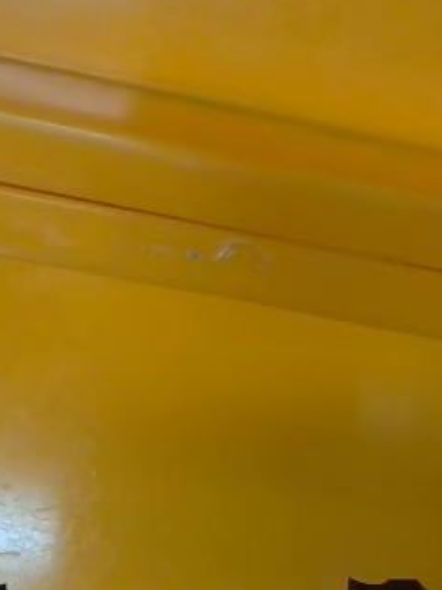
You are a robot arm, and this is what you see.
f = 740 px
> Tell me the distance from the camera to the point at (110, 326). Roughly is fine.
23 cm
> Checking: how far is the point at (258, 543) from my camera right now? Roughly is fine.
25 cm
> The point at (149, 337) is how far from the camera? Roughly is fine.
23 cm
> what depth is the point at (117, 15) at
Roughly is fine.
20 cm
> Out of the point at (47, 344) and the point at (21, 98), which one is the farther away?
the point at (47, 344)
